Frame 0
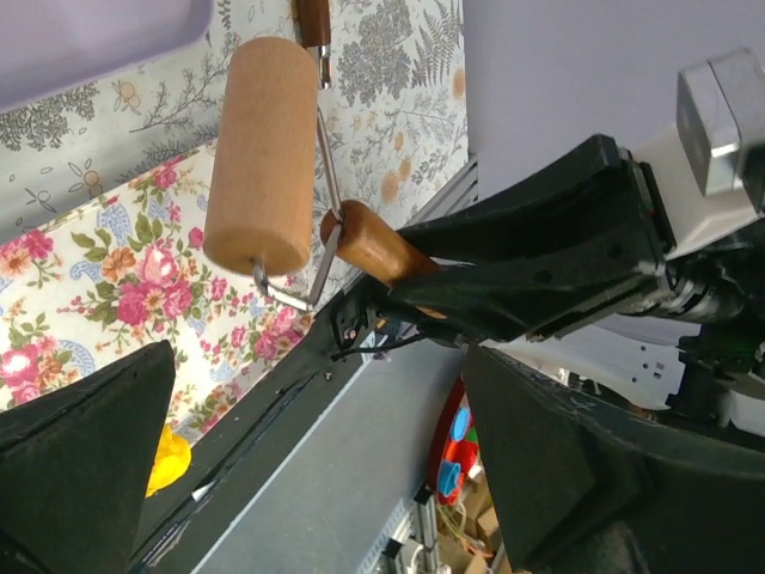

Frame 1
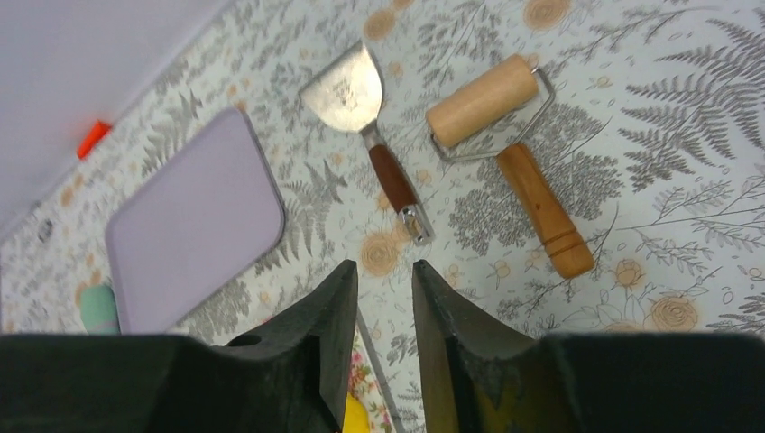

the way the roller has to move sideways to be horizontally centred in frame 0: right.
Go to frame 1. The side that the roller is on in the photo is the right.
